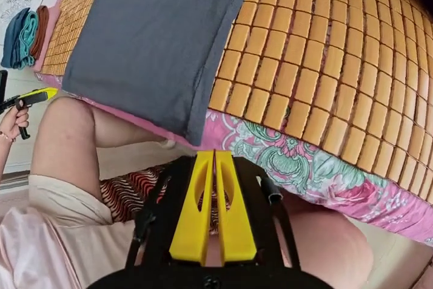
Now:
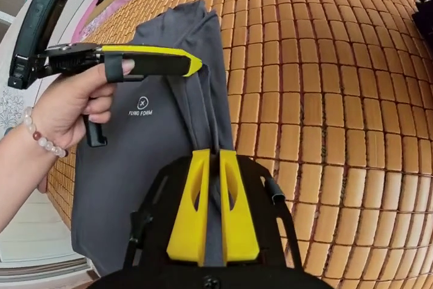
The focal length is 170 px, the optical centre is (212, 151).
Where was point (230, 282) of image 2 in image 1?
on the gripper
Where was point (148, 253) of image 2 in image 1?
on the gripper
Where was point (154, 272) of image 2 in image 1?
on the gripper
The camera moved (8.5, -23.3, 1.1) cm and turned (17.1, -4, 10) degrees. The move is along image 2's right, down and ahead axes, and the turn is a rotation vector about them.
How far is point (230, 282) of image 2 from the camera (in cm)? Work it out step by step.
Same point in image 1: it moves with the camera, so can't triangulate
Depth by eye ≈ 4.4 cm
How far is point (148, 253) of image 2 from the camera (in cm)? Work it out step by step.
Same point in image 1: it moves with the camera, so can't triangulate
Depth by eye ≈ 5.6 cm
